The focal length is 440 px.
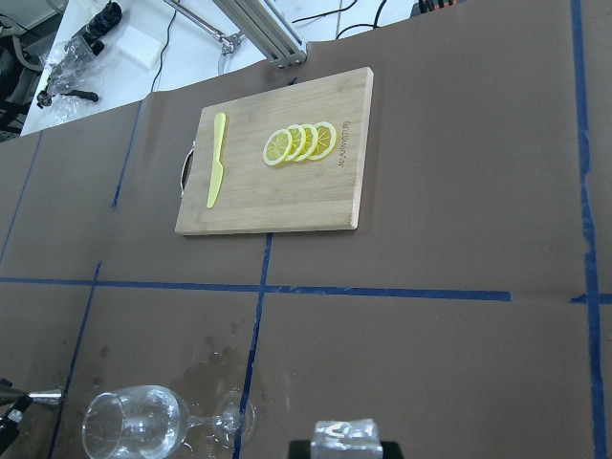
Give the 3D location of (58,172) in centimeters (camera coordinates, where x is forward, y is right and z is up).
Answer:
(104.5, -58.7, 13.1)

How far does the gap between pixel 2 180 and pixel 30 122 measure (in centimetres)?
32.6

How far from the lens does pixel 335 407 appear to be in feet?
1.70

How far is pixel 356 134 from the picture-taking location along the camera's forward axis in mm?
605

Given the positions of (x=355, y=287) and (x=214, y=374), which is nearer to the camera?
(x=355, y=287)

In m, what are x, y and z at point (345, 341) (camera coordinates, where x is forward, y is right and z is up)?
(0.536, 0.047, -0.138)

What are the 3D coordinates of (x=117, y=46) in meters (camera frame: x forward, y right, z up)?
(1.308, -0.563, 0.539)

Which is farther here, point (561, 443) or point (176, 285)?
point (176, 285)

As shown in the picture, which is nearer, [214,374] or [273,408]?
[273,408]

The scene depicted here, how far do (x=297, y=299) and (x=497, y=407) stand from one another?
10.47 inches

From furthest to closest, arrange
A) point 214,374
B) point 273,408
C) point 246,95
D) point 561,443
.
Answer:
1. point 246,95
2. point 214,374
3. point 273,408
4. point 561,443

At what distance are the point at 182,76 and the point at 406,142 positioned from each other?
71.8 cm

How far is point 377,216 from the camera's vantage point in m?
0.57

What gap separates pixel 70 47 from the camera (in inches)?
52.16

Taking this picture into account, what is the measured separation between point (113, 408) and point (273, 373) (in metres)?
0.20

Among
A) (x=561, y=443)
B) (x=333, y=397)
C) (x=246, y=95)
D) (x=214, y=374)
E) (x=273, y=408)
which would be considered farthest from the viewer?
(x=246, y=95)

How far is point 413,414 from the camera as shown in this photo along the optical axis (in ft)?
1.55

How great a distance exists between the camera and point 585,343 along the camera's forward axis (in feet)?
1.35

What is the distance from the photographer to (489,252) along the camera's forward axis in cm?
48.3

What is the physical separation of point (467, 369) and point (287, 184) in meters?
0.34

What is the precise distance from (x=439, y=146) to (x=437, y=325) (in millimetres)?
220

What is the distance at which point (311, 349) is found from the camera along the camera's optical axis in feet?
1.83

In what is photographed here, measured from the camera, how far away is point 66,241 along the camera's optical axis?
0.93 meters
